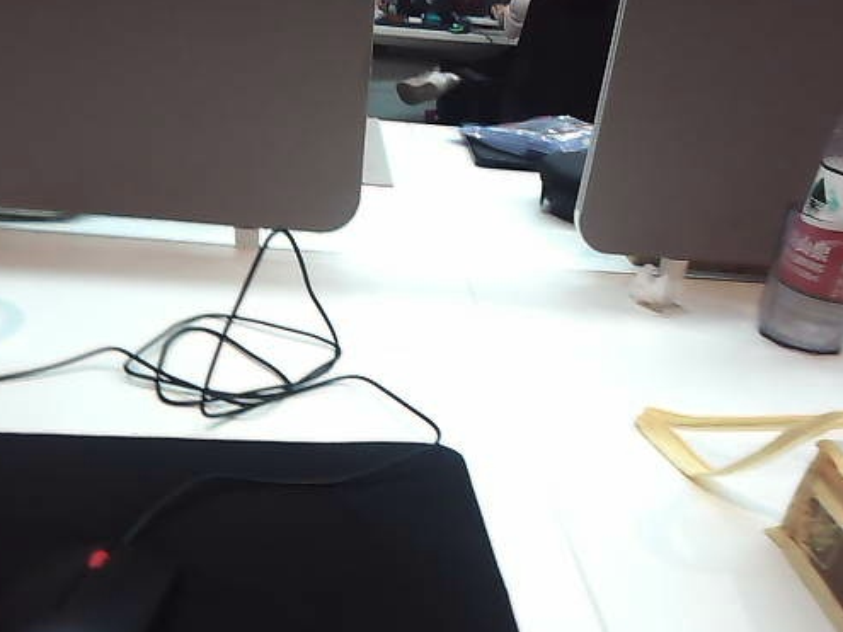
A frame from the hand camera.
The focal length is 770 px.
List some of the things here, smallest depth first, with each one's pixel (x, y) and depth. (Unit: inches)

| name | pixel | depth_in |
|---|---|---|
| clear plastic bag | [535, 137] | 42.6 |
| black mouse pad | [482, 154] | 44.3 |

